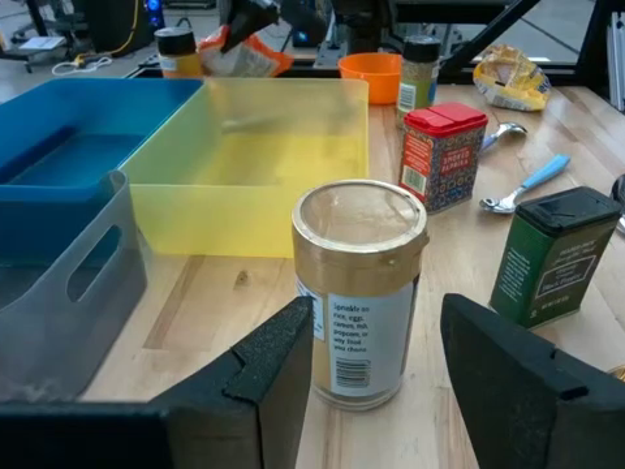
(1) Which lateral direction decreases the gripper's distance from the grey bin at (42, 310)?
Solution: left
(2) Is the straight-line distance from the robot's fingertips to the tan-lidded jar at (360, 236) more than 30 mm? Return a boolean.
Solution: true
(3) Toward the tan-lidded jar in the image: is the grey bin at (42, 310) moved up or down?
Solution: up
